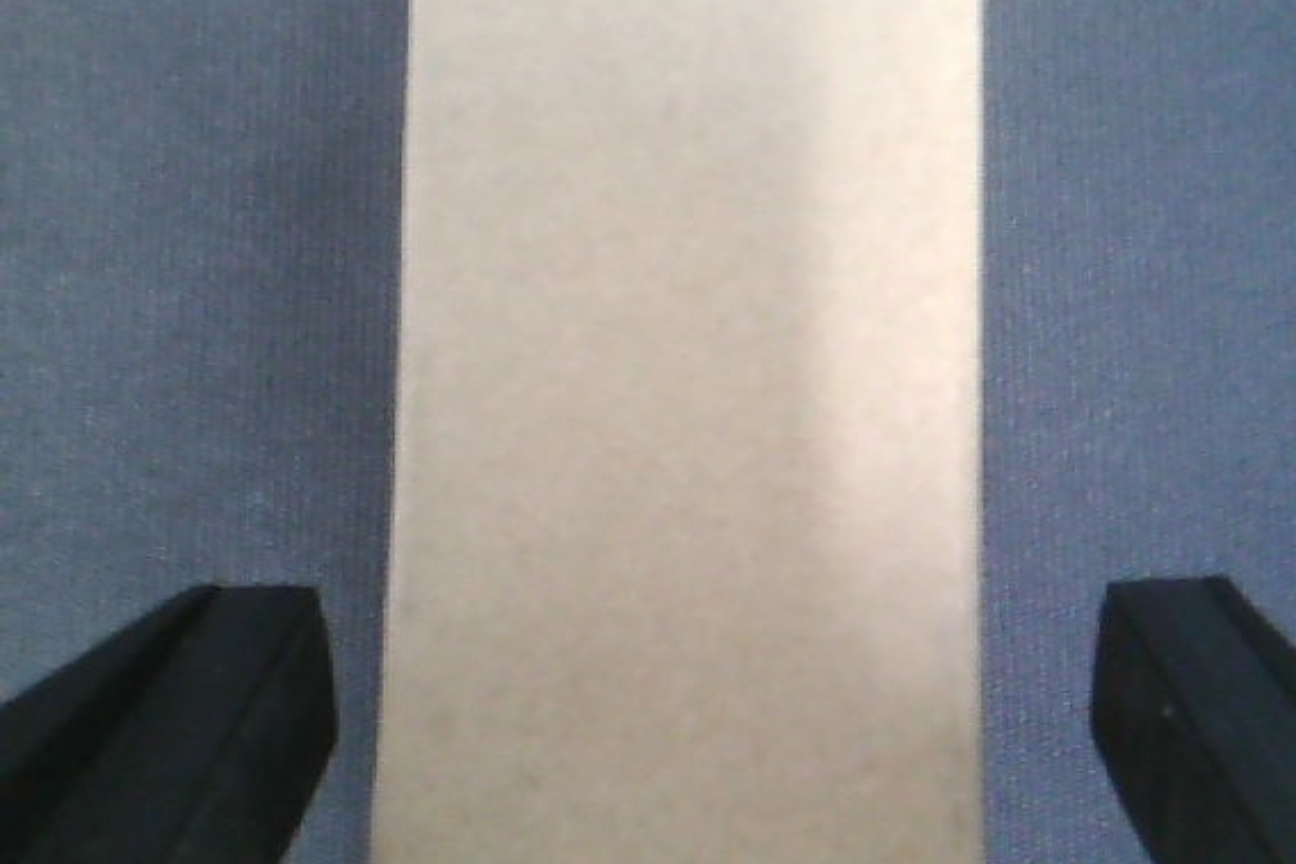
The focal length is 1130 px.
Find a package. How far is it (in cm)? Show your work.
Pixel: (687, 384)
Endpoints: (400, 380), (979, 380)
Span in pixels = 979 - 400 = 579 px
Actual span ≈ 5.5 cm
Distance = focal length · actual span / span in pixels = 1130 · 5.5 / 579 = 10.7 cm
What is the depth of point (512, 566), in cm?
10.4
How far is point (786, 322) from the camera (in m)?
0.107
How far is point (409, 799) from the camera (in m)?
0.102
